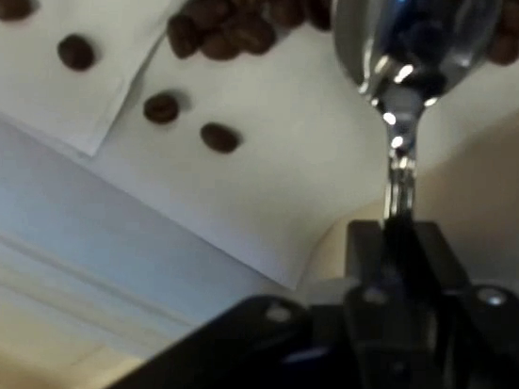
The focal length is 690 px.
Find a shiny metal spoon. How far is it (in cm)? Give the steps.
Location: (413, 24)
Endpoints: (334, 22), (462, 79)
Apparent span = sqrt((462 - 334)**2 + (79 - 22)**2) = 140 px
Actual span ~ 3.2 cm
Depth = focal length * actual span / apparent span = 690 * 3.2 / 140 = 15.8 cm
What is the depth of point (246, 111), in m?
0.179
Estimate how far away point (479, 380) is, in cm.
11.4
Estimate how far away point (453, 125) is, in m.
0.181
